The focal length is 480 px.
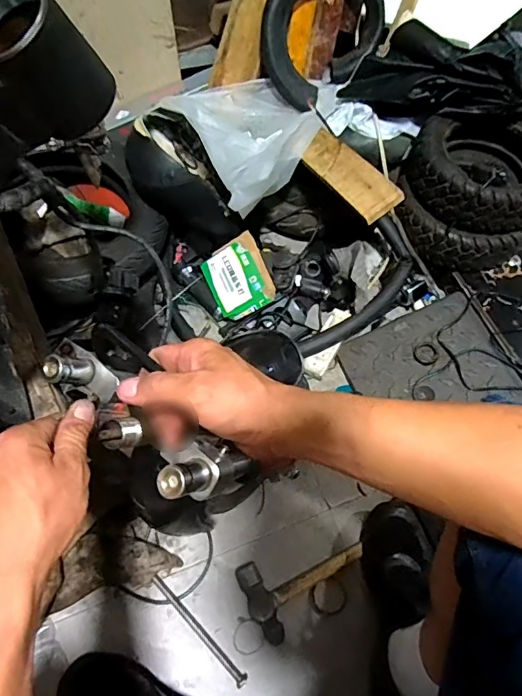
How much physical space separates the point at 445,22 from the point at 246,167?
1.498 ft

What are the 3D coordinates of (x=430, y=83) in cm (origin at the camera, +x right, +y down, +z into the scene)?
(27.9, -43.5, 78.2)

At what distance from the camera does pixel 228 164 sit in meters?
0.804

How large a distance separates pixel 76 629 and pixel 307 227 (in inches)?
30.84

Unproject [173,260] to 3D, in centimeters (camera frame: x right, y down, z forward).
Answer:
(-17.7, -17.7, 95.4)

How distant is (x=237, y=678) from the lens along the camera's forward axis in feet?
2.154

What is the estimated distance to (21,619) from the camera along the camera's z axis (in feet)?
0.888

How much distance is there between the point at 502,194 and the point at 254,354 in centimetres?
50.2

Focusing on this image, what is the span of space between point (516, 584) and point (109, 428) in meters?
0.350

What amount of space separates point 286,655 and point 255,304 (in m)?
0.548

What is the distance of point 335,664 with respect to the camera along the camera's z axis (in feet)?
2.205

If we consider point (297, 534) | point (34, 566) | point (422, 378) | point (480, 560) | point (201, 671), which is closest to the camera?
point (34, 566)

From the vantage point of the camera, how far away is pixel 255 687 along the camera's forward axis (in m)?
0.657

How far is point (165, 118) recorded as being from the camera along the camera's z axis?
893mm

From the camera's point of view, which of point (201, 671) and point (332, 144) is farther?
point (332, 144)

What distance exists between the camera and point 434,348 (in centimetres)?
84.4

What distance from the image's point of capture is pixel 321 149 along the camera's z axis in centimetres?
83.1

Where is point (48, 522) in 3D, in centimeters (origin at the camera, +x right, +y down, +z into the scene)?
(-13.7, 11.2, 30.6)

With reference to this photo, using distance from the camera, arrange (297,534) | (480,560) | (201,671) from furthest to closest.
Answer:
(297,534) > (201,671) > (480,560)

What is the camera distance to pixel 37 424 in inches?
14.19

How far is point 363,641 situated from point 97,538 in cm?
41.5

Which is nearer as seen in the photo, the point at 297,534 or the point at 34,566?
the point at 34,566

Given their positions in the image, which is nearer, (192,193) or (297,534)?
(297,534)
